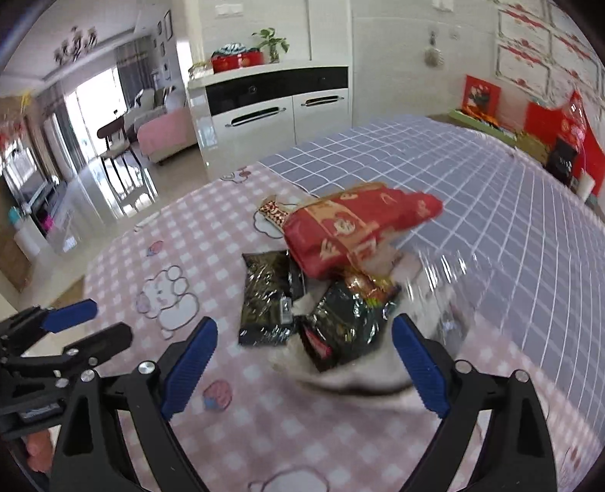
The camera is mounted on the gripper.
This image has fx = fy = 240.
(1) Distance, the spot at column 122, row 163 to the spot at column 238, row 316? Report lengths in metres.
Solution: 3.412 m.
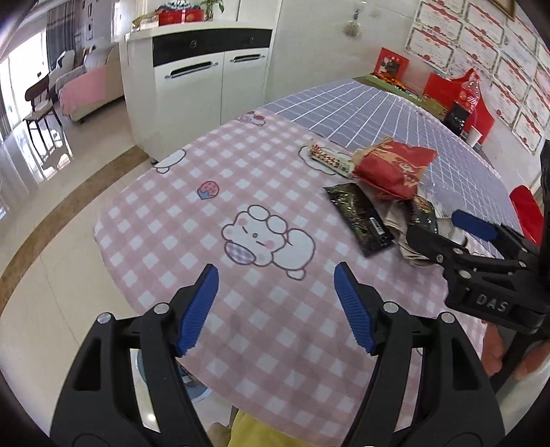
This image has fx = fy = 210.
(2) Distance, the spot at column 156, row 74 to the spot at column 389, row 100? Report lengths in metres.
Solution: 0.916 m.
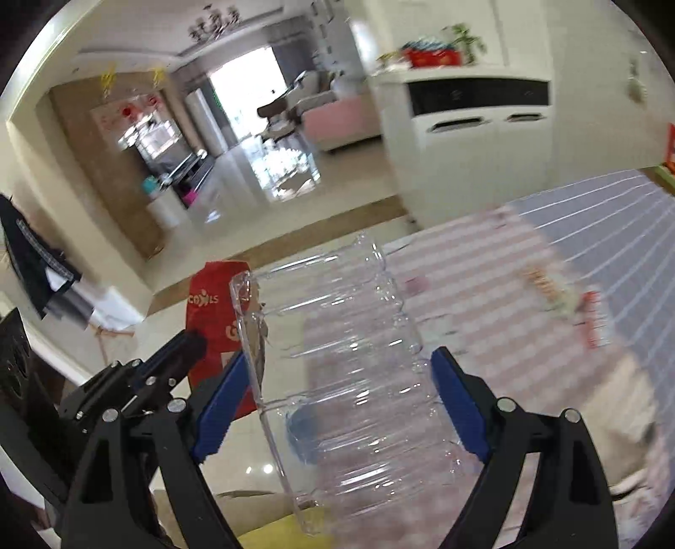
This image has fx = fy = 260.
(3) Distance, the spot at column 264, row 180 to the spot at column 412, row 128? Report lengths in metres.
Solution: 2.146 m.
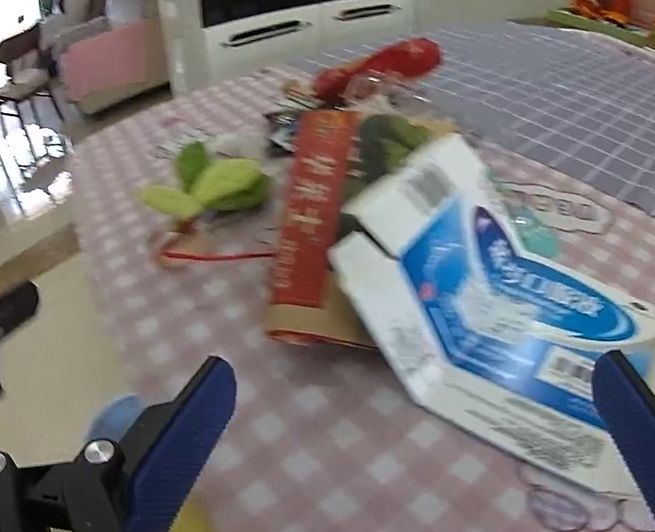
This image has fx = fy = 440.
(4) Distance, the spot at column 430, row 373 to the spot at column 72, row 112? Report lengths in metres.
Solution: 3.458 m.
